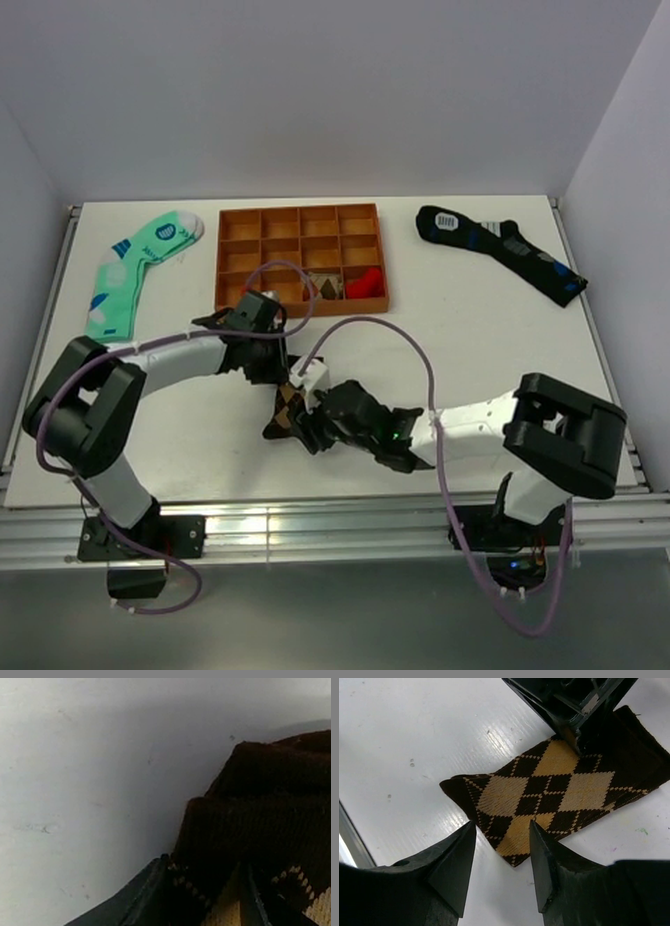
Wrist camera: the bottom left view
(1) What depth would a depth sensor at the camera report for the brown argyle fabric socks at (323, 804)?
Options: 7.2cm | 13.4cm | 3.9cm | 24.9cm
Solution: 13.4cm
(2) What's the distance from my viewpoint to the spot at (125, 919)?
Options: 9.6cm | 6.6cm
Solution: 9.6cm
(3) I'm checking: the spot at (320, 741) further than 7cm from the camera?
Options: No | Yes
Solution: Yes
